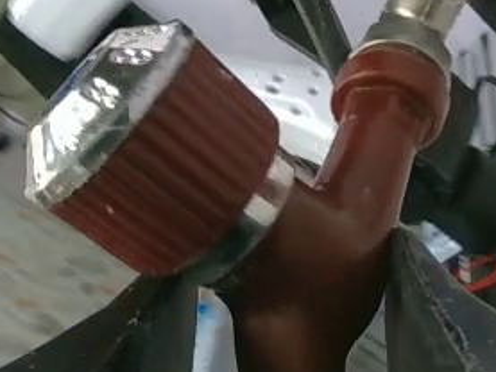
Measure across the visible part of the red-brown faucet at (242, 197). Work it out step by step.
Physical size ~ 7.0 cm
Edge pixels: (28, 158), (395, 226)
Size in the image = sqrt((395 - 28)**2 + (226 - 158)**2) = 373 px
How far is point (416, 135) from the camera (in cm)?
15.7
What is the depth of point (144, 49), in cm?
11.1
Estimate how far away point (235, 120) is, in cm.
11.2
